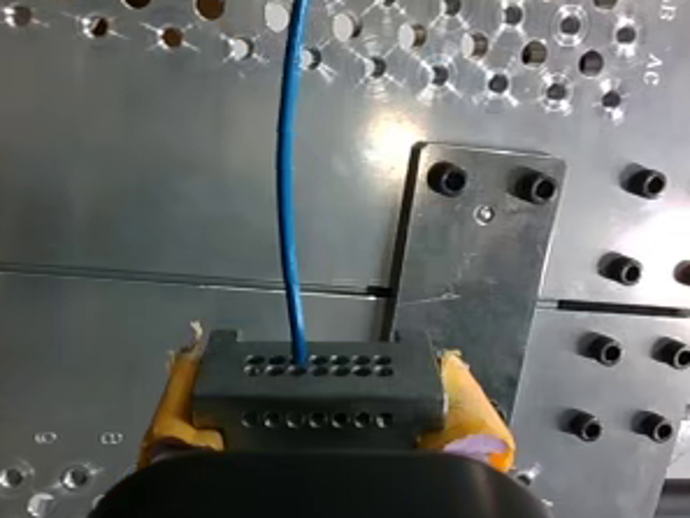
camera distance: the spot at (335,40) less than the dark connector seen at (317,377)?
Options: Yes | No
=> No
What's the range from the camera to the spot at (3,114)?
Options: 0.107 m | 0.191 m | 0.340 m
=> 0.191 m
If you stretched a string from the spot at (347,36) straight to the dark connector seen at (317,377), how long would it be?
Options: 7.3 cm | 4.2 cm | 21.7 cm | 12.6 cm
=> 12.6 cm
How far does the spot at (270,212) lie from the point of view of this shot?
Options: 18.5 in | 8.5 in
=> 8.5 in
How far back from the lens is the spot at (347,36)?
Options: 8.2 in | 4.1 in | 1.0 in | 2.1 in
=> 8.2 in
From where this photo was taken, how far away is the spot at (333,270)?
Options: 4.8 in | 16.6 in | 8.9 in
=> 8.9 in
